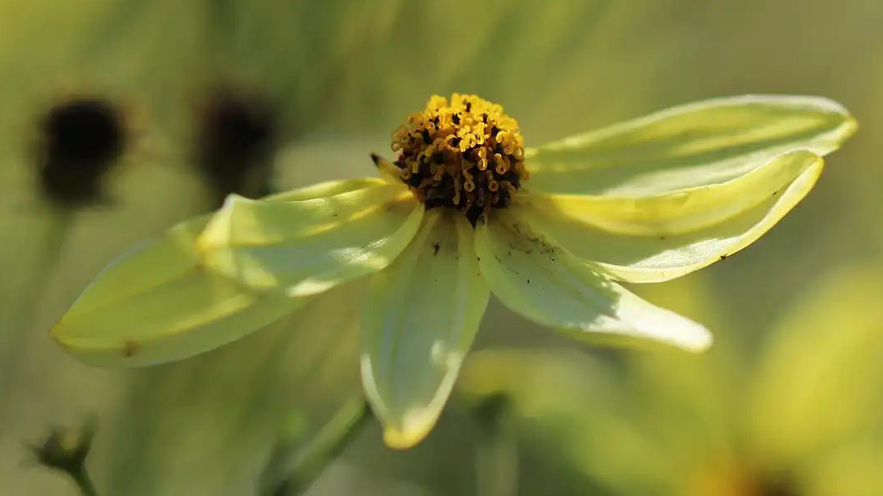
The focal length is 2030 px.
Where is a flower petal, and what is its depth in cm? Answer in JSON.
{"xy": [688, 144], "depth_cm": 11.2}
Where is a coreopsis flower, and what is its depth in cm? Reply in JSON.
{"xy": [472, 241], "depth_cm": 10.9}
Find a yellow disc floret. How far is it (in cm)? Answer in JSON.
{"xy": [460, 156], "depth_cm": 11.3}
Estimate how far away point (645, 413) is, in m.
0.155
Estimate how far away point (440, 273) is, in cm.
10.6
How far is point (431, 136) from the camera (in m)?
0.113
